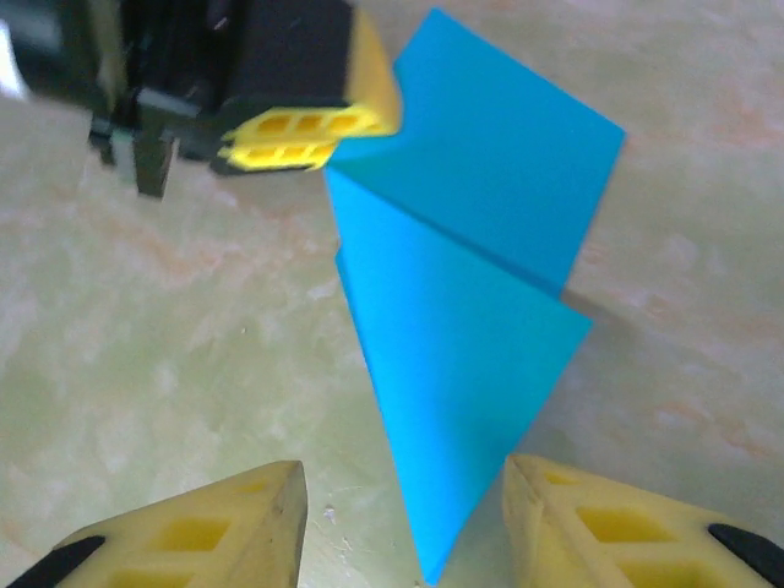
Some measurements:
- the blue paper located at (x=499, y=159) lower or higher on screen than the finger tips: higher
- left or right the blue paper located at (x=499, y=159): right
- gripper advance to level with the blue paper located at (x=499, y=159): 4.9 inches
